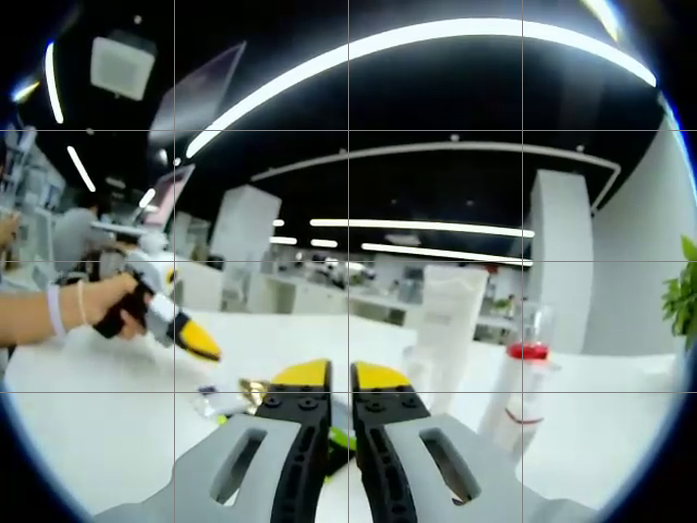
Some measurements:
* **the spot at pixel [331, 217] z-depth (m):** 4.8
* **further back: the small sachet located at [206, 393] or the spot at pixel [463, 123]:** spot at pixel [463, 123]
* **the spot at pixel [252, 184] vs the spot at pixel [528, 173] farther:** spot at pixel [252, 184]
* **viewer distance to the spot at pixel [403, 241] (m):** 4.6
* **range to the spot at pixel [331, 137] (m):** 2.9
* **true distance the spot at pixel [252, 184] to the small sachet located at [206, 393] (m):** 5.0
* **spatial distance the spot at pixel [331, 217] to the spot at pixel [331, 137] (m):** 2.1
